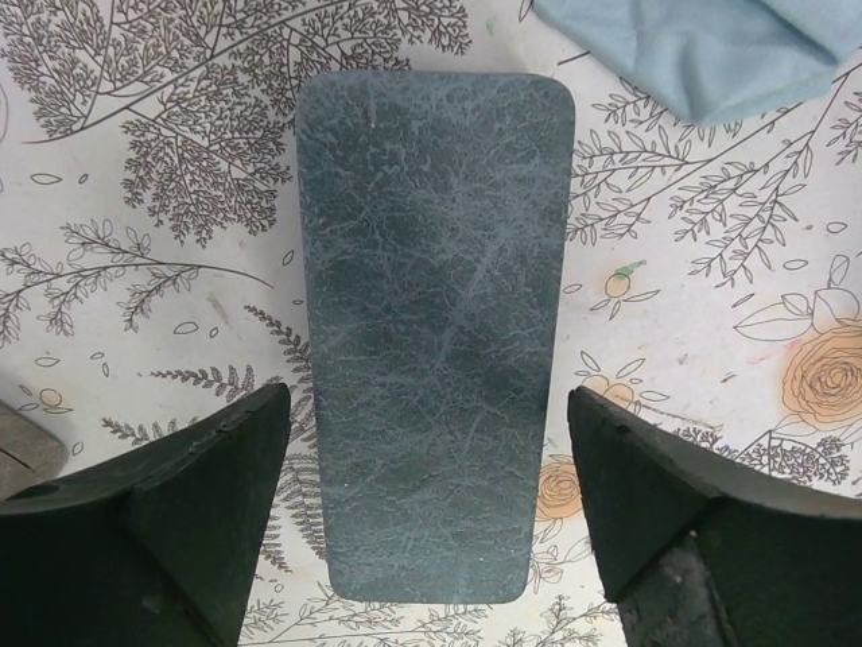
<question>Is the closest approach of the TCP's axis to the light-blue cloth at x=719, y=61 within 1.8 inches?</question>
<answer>no</answer>
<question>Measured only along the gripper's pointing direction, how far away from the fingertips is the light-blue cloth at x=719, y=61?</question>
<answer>For the fingertips to be even with the light-blue cloth at x=719, y=61, the arm must advance 61 millimetres.</answer>
